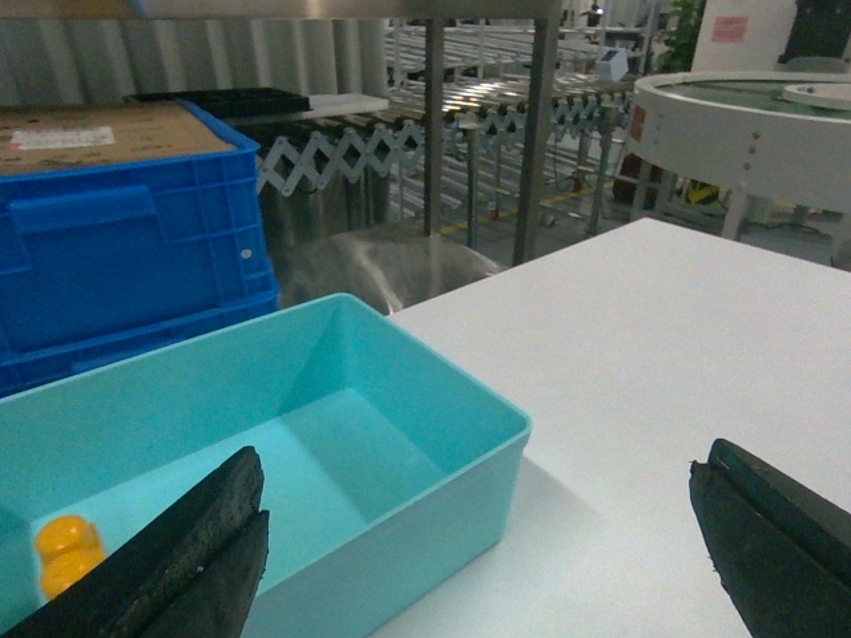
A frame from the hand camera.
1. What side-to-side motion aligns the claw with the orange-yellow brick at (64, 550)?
left by 22.6 centimetres
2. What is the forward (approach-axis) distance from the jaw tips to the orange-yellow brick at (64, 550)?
13.1 centimetres
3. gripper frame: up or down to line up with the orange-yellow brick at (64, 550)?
down
